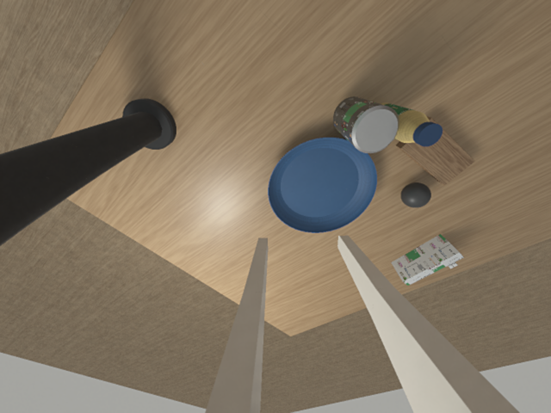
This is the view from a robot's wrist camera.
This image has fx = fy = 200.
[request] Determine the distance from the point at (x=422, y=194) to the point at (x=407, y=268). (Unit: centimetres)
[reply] roughly 25.5cm
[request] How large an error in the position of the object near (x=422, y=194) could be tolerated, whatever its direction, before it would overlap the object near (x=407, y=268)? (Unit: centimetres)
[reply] roughly 16.8cm
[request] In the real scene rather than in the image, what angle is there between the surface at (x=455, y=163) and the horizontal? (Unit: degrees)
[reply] roughly 0 degrees
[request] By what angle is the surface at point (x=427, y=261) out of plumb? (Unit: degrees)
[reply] roughly 0 degrees
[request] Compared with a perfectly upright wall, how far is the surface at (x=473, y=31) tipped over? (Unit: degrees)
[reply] roughly 90 degrees
